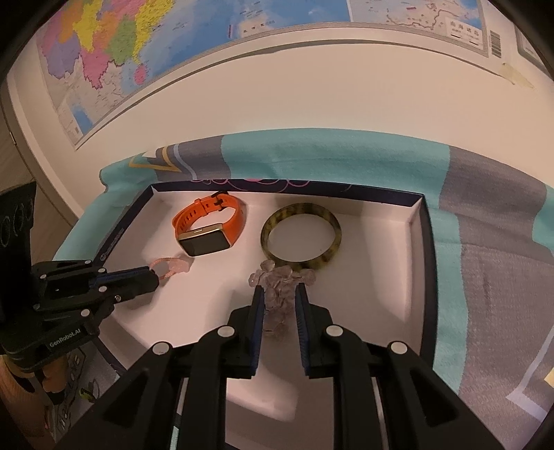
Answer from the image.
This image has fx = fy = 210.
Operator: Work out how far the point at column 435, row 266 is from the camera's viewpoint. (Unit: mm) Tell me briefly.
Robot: 96 mm from the camera.
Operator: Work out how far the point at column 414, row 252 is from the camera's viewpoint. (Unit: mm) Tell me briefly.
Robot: 130 mm from the camera.
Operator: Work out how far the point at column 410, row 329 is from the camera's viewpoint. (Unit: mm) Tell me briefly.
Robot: 104 mm from the camera.
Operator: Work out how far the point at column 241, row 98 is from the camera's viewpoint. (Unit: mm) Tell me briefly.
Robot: 197 mm from the camera.
